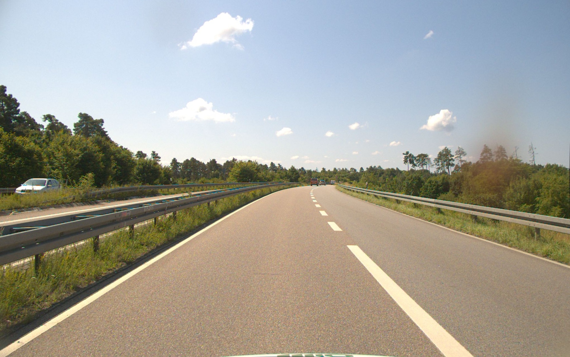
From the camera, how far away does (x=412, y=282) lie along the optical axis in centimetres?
725

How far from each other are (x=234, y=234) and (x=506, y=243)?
22.9ft

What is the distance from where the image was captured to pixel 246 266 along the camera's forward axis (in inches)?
334

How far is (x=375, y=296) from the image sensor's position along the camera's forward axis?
6350mm

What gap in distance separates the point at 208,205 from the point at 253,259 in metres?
9.85

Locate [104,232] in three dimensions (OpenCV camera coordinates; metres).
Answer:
(-3.10, 0.90, 8.02)

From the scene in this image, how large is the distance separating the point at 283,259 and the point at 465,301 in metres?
3.74

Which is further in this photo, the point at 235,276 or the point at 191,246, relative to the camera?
the point at 191,246

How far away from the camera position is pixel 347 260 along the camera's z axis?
29.8 ft

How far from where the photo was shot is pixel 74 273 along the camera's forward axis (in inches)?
271

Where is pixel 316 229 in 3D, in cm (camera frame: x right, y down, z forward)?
(82, 158, 1462)

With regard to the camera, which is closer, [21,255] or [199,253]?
[21,255]

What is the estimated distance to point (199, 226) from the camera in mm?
14718

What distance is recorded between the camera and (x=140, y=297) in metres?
6.05

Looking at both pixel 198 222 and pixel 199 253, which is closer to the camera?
pixel 199 253

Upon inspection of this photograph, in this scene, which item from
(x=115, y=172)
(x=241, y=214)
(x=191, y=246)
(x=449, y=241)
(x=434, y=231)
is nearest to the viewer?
(x=191, y=246)

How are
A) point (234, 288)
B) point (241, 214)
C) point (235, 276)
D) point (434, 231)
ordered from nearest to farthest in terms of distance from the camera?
point (234, 288), point (235, 276), point (434, 231), point (241, 214)

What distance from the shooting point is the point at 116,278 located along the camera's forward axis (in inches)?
283

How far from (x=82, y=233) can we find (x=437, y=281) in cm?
540

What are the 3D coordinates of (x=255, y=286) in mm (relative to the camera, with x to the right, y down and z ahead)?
(-492, 1502, 6856)

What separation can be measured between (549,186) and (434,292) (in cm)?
6341

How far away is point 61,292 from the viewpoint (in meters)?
6.09

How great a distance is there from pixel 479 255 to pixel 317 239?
391 centimetres
